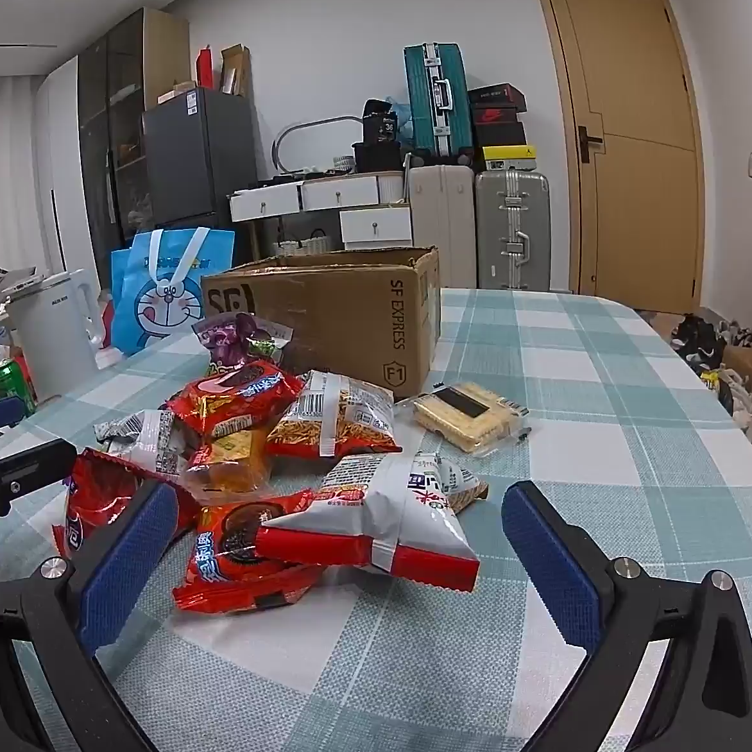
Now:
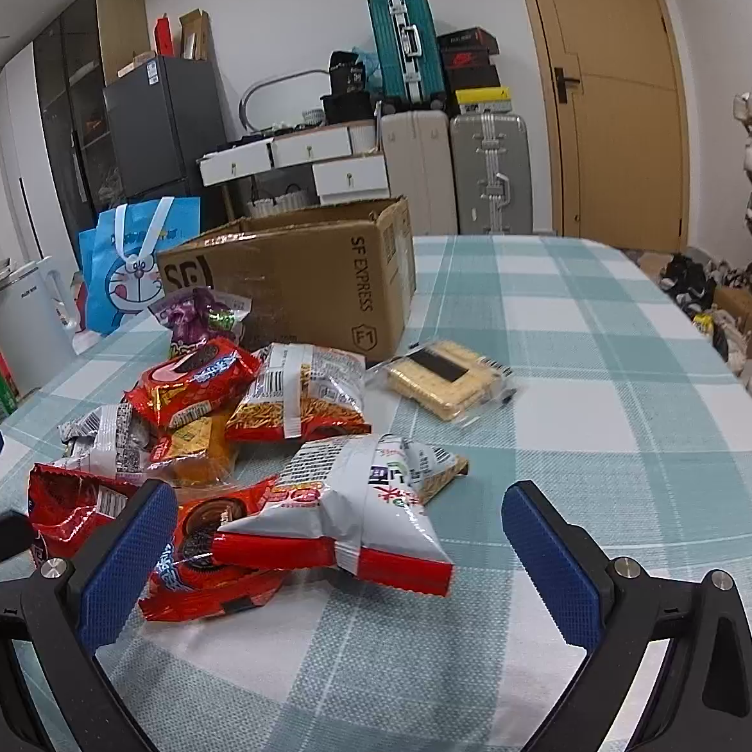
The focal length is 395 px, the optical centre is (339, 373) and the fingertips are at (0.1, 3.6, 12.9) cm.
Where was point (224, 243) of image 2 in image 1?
[271, 274]
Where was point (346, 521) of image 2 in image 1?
[387, 519]
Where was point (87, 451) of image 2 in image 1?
[126, 450]
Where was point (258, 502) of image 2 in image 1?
[297, 505]
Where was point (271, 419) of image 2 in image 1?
[308, 437]
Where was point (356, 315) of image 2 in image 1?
[389, 352]
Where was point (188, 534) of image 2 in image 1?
[228, 531]
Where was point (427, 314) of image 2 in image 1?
[450, 359]
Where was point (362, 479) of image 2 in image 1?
[402, 484]
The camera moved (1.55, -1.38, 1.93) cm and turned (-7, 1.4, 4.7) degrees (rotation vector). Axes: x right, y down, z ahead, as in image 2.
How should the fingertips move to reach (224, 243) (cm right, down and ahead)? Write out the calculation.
Same point in image 1: (271, 274)
Lens distortion: too large to triangulate
Estimated depth ≈ 27.1 cm
Right of the camera ≈ -8.5 cm
Down from the camera ≈ -9.6 cm
From the fingertips = (right, down, depth) − fingertips = (-8.5, -9.6, 27.1) − (0.1, 3.6, 12.9) = (-8.6, -13.2, 14.2) cm
Between the fingers? no
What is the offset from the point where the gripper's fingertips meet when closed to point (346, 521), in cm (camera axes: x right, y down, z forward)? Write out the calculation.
Same point in image 1: (387, 519)
Lens distortion: small
Corrected for the turn = (387, 519) rotated by (7, -1.4, -4.7) degrees = (385, 462)
Disparity in y = 462 − 521 = -59 px
Pixels from centre = 462 − 373 = 89 px
Depth = (focal length × move down − pixels from centre × move ahead) / disparity = (395 × (-1.38) − 89 × 1.93) / (-59) = (-545.1 − 171.77) / (-59) = -716.87 / (-59) = 12.2 cm
Right of the camera ≈ 0.2 cm
Down from the camera ≈ 4.8 cm
From the fingertips = (right, down, depth) − fingertips = (0.2, 4.8, 12.2) − (0.1, 3.6, 12.9) = (0.1, 1.2, -0.7) cm
Between the fingers? yes
